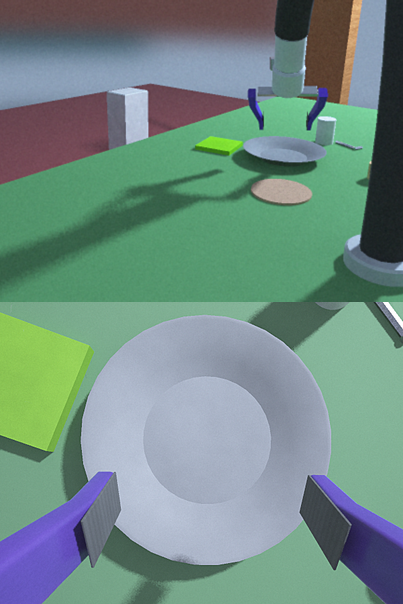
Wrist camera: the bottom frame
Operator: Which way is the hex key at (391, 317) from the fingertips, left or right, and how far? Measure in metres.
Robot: 0.154 metres to the right
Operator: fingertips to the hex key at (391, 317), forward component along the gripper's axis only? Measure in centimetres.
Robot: 13.6 centimetres
